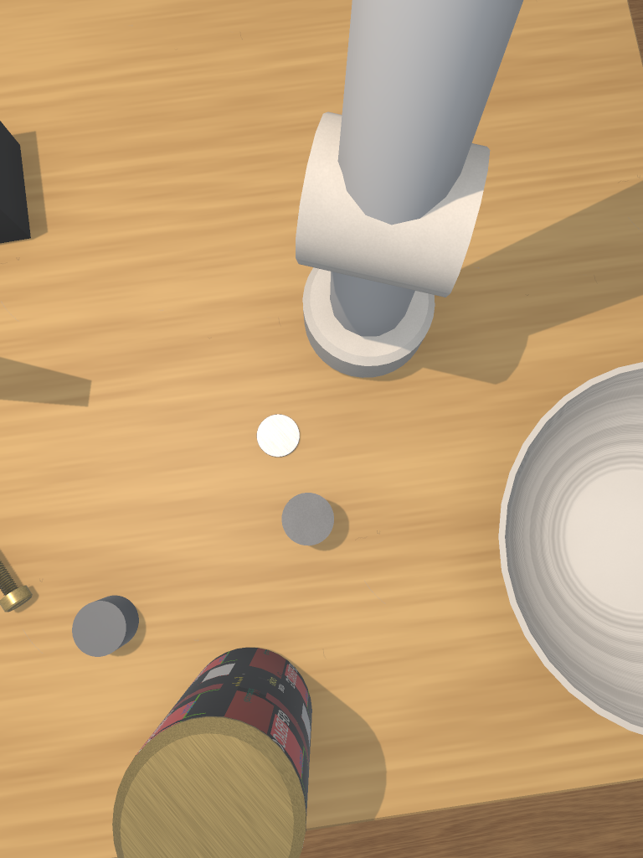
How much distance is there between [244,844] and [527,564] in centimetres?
18.6

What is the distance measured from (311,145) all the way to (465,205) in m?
0.206

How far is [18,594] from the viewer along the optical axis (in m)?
0.320

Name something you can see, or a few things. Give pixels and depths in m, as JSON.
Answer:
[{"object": "coin", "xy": [278, 436], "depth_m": 0.343}, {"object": "cylinder", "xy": [307, 519], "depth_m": 0.310}]

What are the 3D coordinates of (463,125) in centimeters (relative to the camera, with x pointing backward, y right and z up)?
(-16.7, 3.9, 8.3)

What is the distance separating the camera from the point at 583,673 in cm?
29.3

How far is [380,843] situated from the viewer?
106.6cm

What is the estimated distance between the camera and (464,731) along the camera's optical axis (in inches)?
12.68

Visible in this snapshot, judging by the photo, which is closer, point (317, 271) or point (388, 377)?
point (317, 271)

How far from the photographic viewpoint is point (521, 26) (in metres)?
0.381

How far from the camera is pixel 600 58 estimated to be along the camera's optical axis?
0.378 m

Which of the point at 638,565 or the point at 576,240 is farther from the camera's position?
the point at 576,240

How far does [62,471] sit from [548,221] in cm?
31.8

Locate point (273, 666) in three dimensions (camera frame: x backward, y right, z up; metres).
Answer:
(-0.296, -0.023, -0.116)

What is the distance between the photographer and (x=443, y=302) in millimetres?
356

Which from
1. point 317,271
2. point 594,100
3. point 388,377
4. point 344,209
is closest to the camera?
point 344,209

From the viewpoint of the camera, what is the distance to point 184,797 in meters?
0.204

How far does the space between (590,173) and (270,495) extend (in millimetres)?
272
